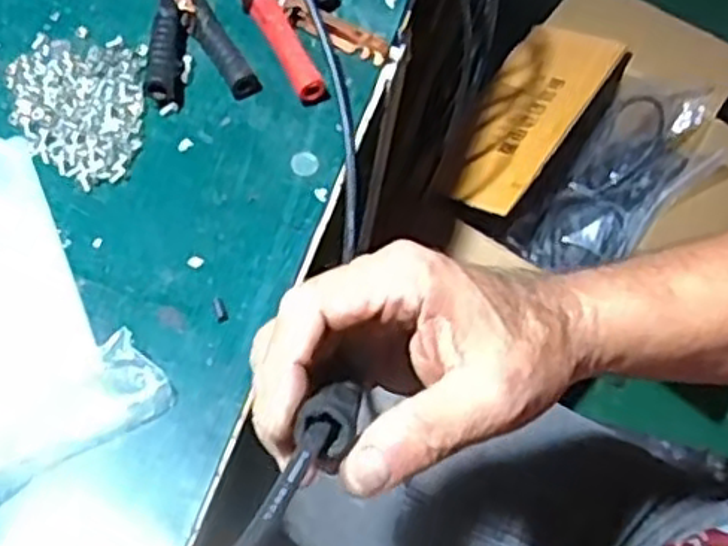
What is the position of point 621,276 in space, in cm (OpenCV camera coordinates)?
(10.9, 0.1, 37.6)

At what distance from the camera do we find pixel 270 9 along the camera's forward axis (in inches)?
27.04

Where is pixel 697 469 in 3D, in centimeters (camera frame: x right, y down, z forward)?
(26.5, 15.6, 71.8)

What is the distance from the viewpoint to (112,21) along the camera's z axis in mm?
695

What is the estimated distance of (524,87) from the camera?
1.302 m

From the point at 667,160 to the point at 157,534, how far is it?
3.551ft

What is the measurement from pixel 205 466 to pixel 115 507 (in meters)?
0.059

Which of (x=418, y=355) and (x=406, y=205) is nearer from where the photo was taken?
(x=418, y=355)

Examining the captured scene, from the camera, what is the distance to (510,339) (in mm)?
329

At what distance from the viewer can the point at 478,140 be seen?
1252mm

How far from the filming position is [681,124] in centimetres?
139.6

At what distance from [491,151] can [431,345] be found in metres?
0.934

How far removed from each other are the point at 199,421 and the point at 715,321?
12.11 inches

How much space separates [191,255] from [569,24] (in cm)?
95.4

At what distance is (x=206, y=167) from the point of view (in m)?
0.637

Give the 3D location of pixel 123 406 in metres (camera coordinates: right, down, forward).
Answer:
(-0.151, 0.084, 0.534)

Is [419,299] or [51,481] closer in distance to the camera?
[419,299]

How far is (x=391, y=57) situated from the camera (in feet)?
2.331

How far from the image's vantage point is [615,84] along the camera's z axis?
4.371 ft

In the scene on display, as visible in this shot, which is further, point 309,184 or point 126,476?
point 309,184

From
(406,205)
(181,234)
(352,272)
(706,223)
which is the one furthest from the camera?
(706,223)

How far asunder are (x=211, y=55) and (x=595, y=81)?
0.821 meters

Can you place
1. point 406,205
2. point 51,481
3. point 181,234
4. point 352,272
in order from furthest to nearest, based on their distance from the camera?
1. point 406,205
2. point 181,234
3. point 51,481
4. point 352,272
